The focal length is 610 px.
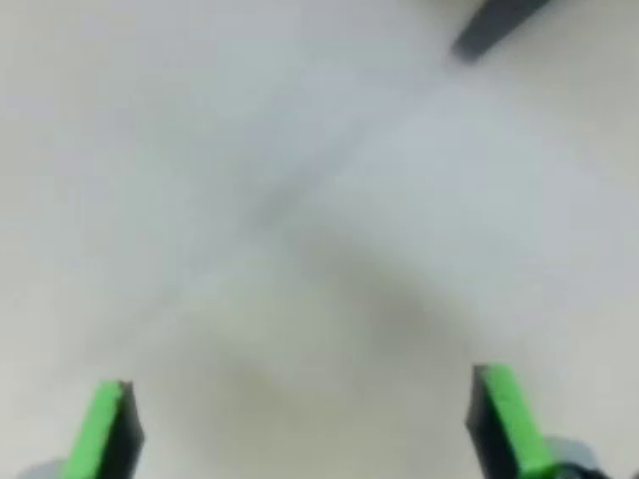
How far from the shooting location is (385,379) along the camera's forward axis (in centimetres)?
26.5

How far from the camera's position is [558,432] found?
26.9cm

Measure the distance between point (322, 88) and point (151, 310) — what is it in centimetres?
12.2

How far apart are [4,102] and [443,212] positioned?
204 millimetres

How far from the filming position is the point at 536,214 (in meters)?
0.26

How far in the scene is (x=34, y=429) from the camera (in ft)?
0.87

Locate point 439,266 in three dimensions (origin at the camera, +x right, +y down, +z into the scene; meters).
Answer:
(0.052, 0.012, 0.261)

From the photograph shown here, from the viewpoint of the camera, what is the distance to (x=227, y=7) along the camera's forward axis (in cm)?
24.8

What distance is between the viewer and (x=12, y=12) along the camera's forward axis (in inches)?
9.65

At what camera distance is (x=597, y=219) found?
260mm

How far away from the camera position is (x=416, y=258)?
0.26 meters

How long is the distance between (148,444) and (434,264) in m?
0.15

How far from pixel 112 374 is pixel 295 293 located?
9.2 cm

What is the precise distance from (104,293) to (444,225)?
0.15m

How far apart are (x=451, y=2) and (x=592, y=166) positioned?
0.318 ft

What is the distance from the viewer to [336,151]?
25.5cm

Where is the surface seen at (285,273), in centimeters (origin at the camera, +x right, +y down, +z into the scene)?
(-1.4, 1.4, 26.0)

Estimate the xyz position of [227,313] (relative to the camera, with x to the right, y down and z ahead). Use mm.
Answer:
(-39, 32, 261)

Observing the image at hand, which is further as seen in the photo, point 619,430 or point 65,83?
point 619,430
